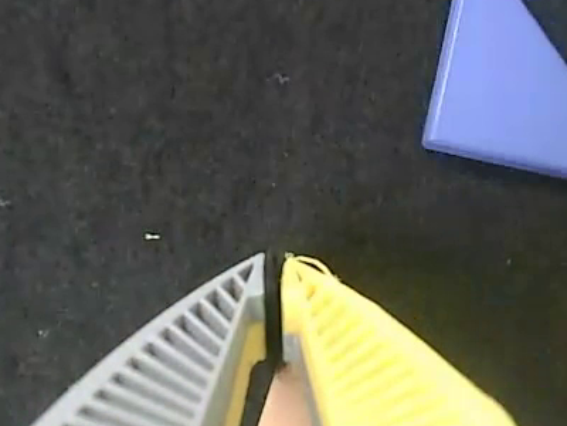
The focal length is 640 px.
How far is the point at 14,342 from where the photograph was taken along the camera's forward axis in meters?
0.14

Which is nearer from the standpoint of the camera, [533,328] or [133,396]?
[133,396]

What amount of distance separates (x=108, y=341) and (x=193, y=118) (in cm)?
5.2

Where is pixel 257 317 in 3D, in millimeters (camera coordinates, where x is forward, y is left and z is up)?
(117, 5, -19)

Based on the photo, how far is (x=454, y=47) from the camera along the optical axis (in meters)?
0.14

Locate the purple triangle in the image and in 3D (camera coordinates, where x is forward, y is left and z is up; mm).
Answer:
(515, 91), at (136, -50, 26)

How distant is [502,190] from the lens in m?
0.14

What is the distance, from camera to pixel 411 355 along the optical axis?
0.10 metres

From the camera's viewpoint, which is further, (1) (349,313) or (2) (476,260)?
(2) (476,260)

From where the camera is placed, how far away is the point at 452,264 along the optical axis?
0.14m

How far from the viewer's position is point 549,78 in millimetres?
136

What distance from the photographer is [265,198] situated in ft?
0.47

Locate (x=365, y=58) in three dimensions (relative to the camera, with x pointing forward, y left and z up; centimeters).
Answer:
(14.4, -1.8, 3.5)

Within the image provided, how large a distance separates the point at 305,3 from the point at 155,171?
0.168 ft

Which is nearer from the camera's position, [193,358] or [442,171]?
[193,358]

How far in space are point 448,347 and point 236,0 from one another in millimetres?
90

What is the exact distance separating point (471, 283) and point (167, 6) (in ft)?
0.30

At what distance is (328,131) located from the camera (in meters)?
0.14
